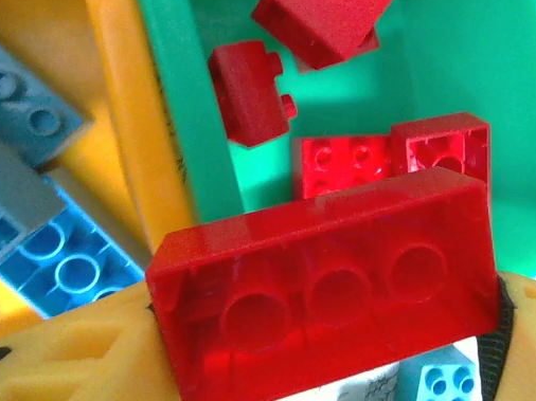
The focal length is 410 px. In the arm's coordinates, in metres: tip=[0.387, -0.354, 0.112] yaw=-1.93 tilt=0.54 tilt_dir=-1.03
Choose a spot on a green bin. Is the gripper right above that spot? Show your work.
Green bin: at (188, 84)
Spot straight below the gripper: (334, 298)
Gap right in the image ≈ -0.030 m
Gap up in the image ≈ 0.049 m
Image right, in the arm's axes = (cos(yaw), sin(yaw)) = (cos(-1.93), sin(-1.93)) = (-0.352, -0.936)
Image up, in the arm's axes = (-sin(yaw), cos(yaw)) = (0.936, -0.352)
Move = gap right × image right + gap up × image up = -0.030 × (-0.352, -0.936) + 0.049 × (0.936, -0.352) = (0.056, 0.011) m
New position = tip + move = (0.387, -0.354) + (0.056, 0.011) = (0.443, -0.343) m
Distance to move = √(0.056² + 0.011²) = 0.057 m
Lined up (within 0.02 m)? 0.057 ≥ 0.02, so no
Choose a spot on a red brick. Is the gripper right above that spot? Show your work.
Red brick: at (323, 279)
Spot straight below the gripper: (334, 298)
Gap right in the image ≈ -0.008 m
Gap up in the image ≈ 0.011 m
Image right, in the arm's axes = (cos(yaw), sin(yaw)) = (cos(-1.93), sin(-1.93)) = (-0.352, -0.936)
Image up, in the arm's axes = (-sin(yaw), cos(yaw)) = (0.936, -0.352)
Move = gap right × image right + gap up × image up = -0.008 × (-0.352, -0.936) + 0.011 × (0.936, -0.352) = (0.013, 0.004) m
New position = tip + move = (0.387, -0.354) + (0.013, 0.004) = (0.400, -0.350) m
Distance to move = √(0.013² + 0.004²) = 0.014 m
Lined up (within 0.02 m)? 0.014 < 0.02, so yes
